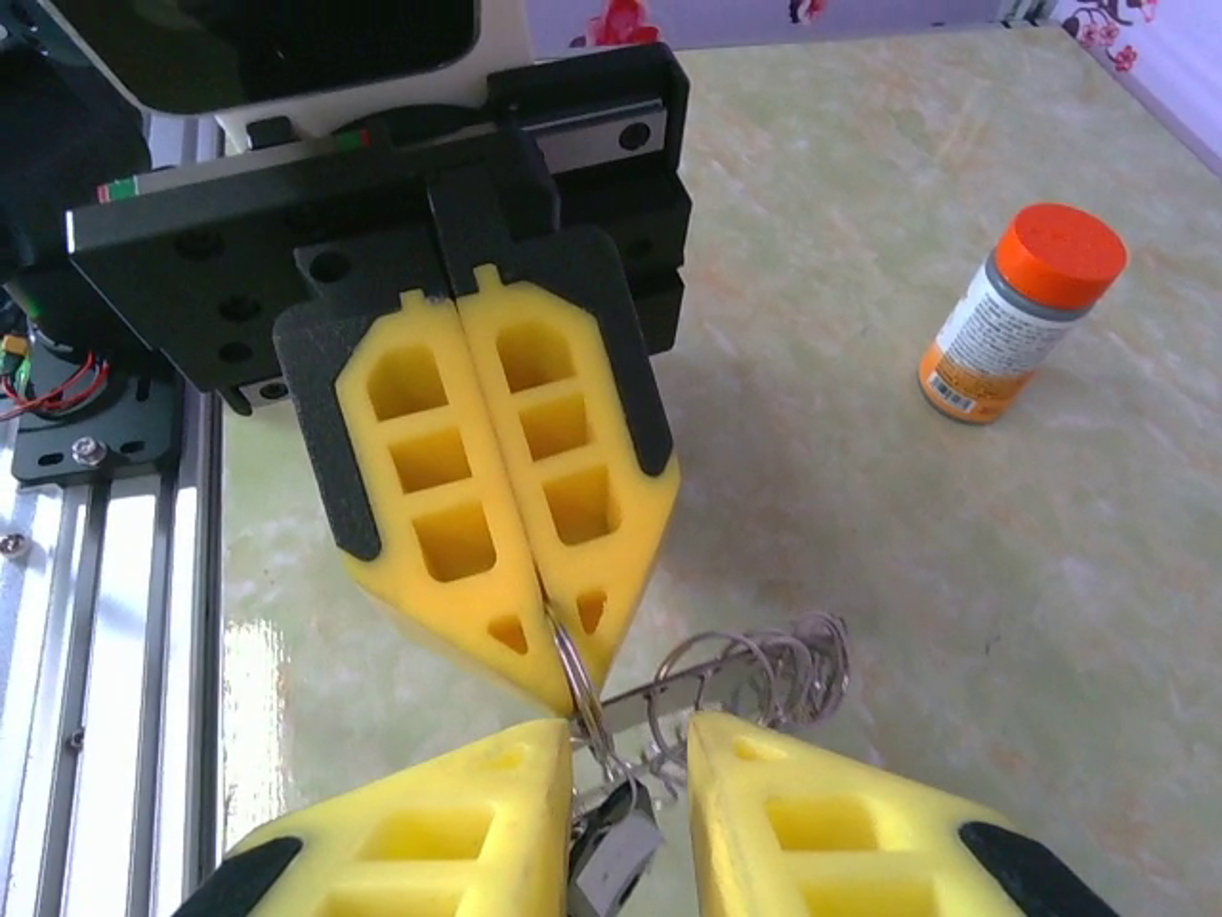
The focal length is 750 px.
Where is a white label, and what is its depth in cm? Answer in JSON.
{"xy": [986, 335], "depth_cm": 36.0}
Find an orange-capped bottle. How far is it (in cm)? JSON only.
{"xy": [1058, 256], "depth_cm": 32.4}
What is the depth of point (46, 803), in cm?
27.9
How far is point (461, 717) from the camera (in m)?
0.306
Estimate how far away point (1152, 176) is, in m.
0.550
